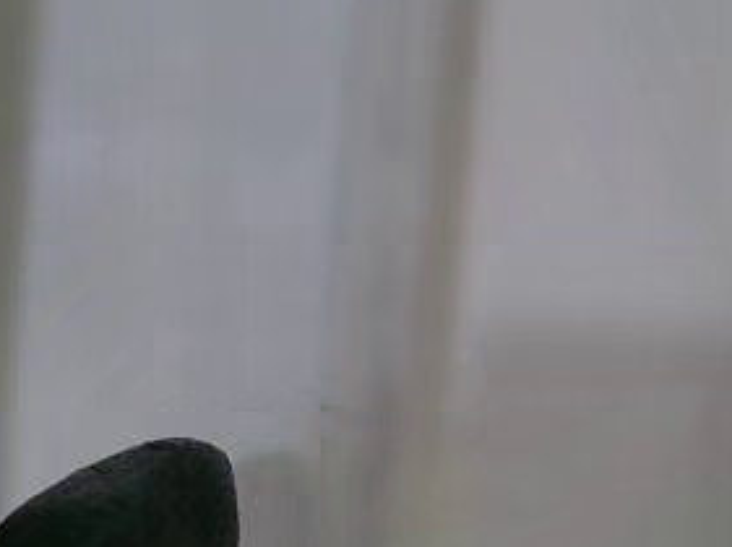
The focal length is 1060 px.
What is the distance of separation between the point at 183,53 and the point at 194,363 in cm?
3.9

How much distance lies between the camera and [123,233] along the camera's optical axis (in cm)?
13.5

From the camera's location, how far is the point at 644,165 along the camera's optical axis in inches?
6.14

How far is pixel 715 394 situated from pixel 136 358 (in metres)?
0.085

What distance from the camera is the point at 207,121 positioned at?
138 mm

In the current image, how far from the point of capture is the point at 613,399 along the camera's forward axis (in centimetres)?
15.4

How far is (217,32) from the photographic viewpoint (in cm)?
13.9

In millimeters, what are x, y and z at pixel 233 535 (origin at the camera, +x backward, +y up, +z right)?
(-103, -25, -13)

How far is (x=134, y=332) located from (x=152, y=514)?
5.3 centimetres

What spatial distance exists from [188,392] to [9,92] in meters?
0.041

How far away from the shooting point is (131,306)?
0.443 feet

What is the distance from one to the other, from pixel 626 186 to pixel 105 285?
0.245 ft

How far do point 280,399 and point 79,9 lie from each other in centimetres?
5.3

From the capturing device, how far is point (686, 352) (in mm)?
156

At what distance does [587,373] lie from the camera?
153 mm

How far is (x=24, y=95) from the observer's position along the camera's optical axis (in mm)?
133

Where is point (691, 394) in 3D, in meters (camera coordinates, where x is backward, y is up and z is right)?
(-0.156, -0.018, 0.050)

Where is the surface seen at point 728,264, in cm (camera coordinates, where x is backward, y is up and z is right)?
(-15.8, 0.1, 5.6)
